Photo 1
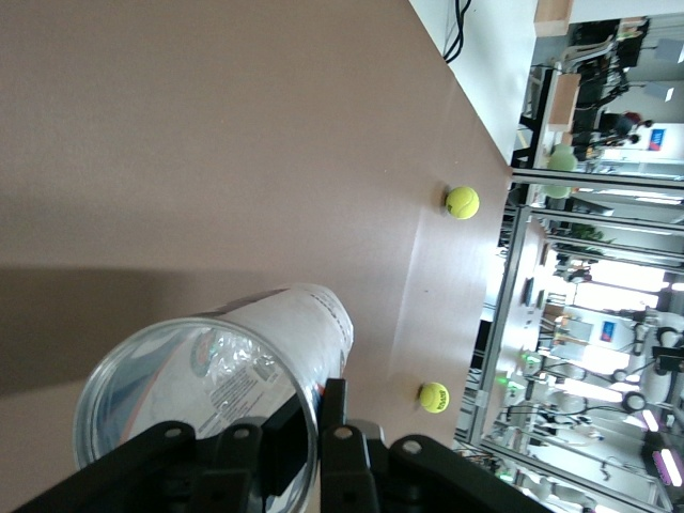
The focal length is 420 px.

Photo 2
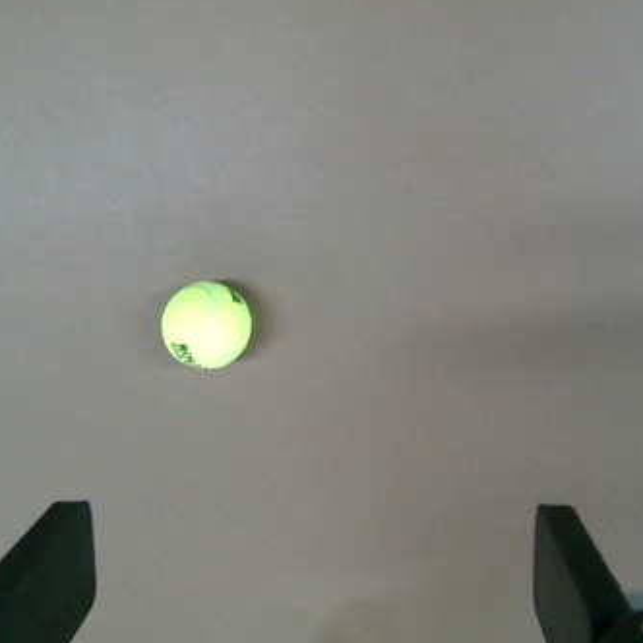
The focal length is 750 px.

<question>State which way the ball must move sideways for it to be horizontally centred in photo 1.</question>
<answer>left</answer>
